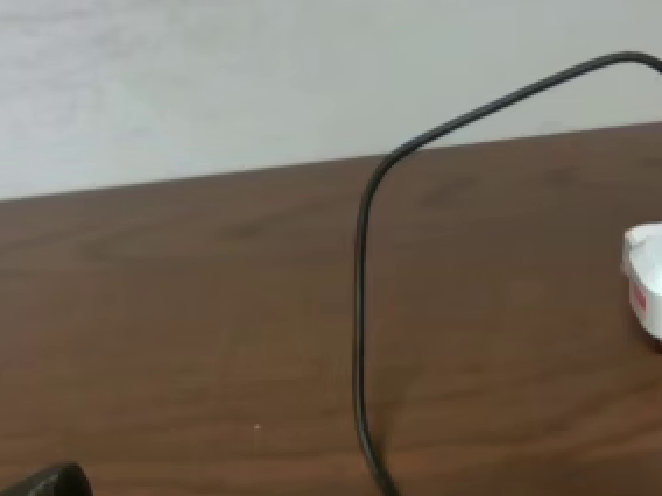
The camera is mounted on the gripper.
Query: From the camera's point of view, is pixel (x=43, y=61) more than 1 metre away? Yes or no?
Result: no
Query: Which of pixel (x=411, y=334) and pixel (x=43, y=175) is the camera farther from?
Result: pixel (x=43, y=175)
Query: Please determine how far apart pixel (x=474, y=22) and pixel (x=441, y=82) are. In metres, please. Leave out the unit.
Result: 0.053
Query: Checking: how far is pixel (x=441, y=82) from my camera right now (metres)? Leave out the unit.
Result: 0.585
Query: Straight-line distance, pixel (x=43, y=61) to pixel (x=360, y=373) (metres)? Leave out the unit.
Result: 0.379
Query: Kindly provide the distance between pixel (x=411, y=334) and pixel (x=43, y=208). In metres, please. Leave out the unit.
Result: 0.370
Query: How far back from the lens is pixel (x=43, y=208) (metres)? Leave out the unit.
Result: 0.648
